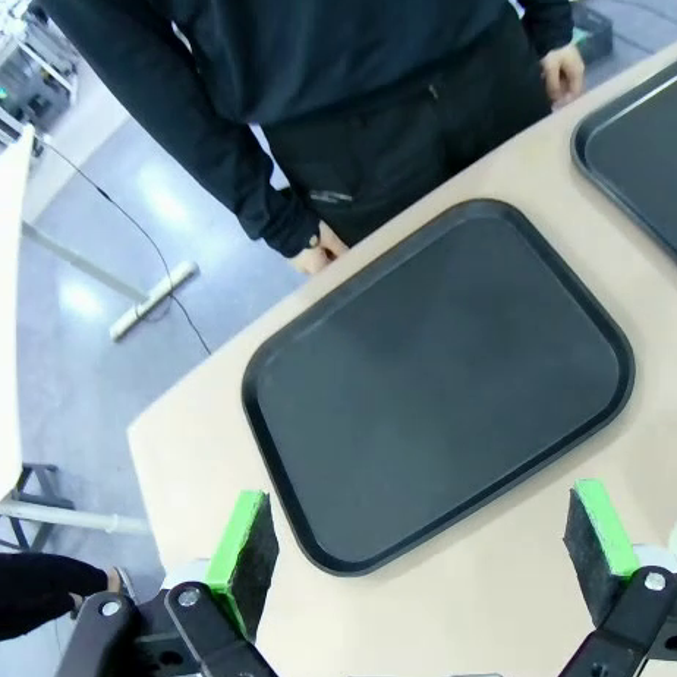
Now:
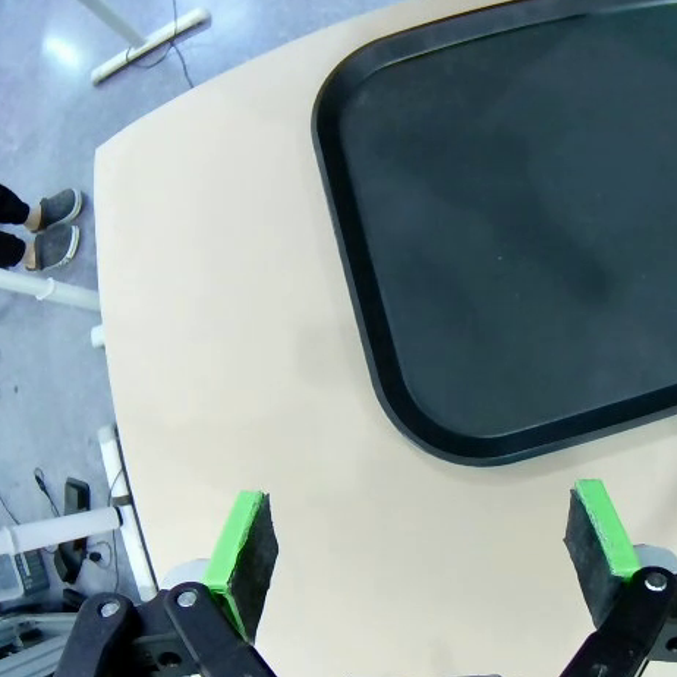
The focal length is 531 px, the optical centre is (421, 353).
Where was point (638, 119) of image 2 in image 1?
[415, 345]
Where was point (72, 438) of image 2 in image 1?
hidden
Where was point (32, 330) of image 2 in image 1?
[106, 560]
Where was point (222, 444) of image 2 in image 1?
hidden
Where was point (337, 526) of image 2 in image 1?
[300, 628]
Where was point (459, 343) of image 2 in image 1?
[339, 511]
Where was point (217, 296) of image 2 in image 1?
[215, 511]
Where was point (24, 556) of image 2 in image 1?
out of view
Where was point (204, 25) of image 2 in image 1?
[194, 276]
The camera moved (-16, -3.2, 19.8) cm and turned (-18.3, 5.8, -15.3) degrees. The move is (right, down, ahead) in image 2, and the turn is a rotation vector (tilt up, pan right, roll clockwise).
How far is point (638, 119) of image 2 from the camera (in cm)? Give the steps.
Match in image 1: (415, 345)
Lens distortion: too large to triangulate
Depth by eye ≈ 27.6 cm
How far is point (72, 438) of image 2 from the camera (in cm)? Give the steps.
Match in image 1: hidden, so can't triangulate
Depth by eye ≈ 135.9 cm
